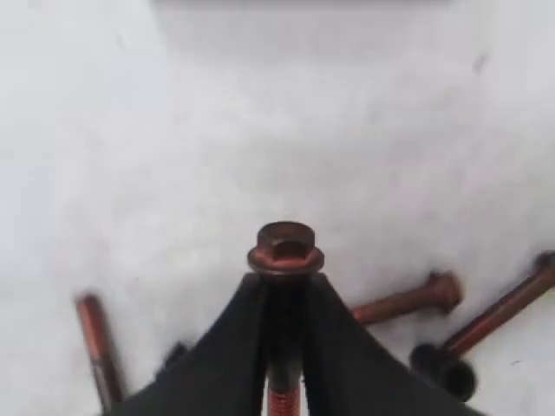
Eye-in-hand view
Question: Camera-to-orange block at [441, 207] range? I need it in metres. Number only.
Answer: not in frame

